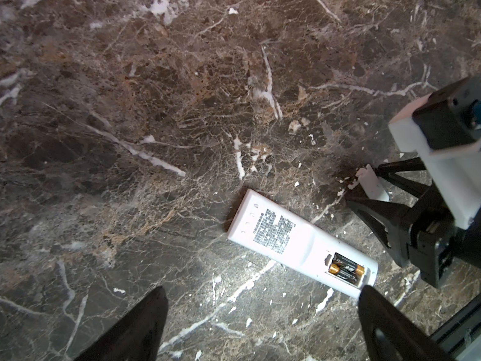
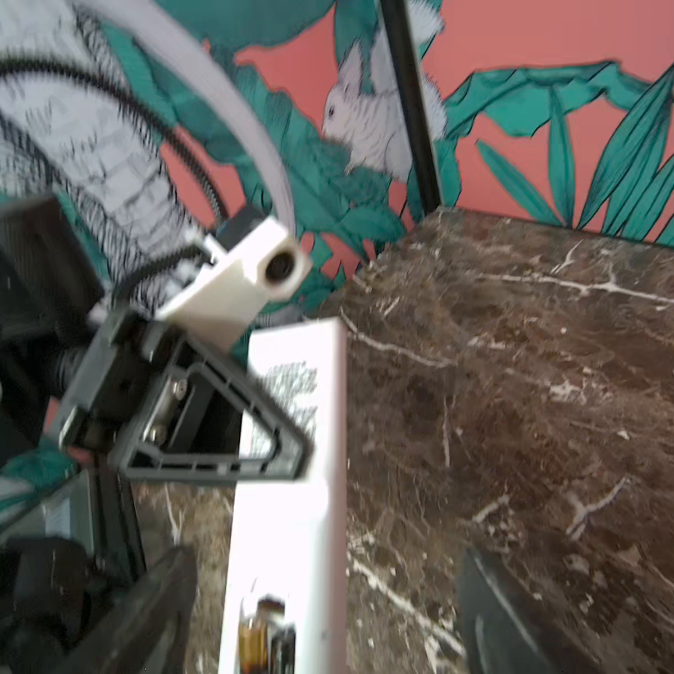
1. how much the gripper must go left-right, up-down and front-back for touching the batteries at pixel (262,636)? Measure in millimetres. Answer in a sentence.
21 mm left, 63 mm down and 19 mm forward to get there.
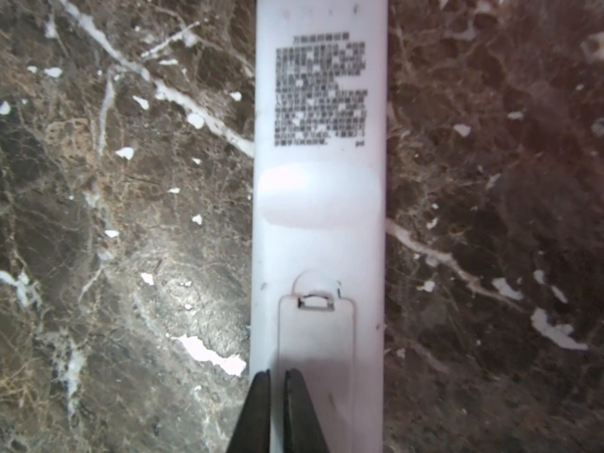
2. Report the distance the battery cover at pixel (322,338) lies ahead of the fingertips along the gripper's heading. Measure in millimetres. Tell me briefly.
10 mm ahead.
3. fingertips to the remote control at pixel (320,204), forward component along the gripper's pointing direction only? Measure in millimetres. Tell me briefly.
Approx. 32 mm.
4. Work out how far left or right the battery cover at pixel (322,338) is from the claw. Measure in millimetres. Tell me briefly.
Best guess: 17 mm right.
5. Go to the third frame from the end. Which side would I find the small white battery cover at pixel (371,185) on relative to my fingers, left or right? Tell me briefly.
Right.
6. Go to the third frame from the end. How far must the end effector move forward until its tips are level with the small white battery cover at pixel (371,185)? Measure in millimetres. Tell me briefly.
Approx. 169 mm.
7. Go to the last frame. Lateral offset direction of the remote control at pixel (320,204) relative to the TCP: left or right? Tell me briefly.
From what I can see, right.
